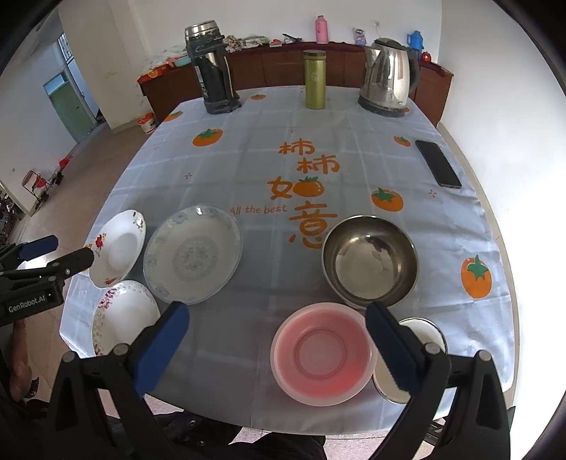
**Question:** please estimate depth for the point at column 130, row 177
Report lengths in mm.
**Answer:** Around 503 millimeters

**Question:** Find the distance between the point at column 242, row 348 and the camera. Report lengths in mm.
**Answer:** Around 261 millimeters

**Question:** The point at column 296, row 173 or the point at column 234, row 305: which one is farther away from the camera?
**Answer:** The point at column 296, row 173

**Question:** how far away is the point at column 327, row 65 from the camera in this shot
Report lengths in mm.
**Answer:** Around 1572 millimeters

